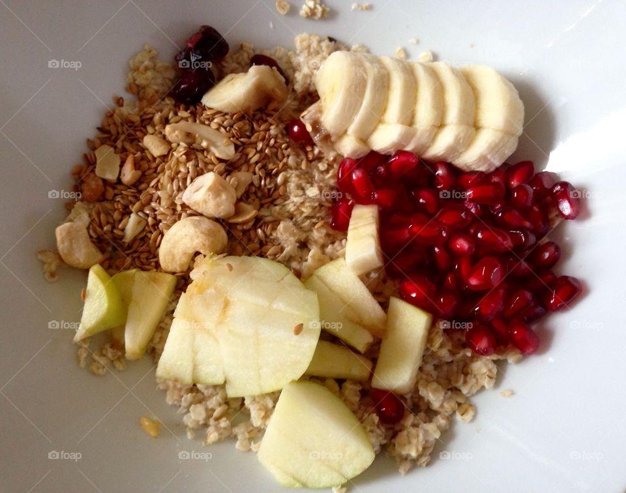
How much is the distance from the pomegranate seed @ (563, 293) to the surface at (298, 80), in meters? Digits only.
0.102

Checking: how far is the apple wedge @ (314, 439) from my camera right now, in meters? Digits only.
0.210

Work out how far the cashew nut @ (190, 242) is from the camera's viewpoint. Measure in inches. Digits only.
8.8

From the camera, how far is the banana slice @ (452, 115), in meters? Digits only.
0.230

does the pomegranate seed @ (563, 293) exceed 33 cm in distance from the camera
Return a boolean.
False

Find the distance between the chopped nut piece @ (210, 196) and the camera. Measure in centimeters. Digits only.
22.4

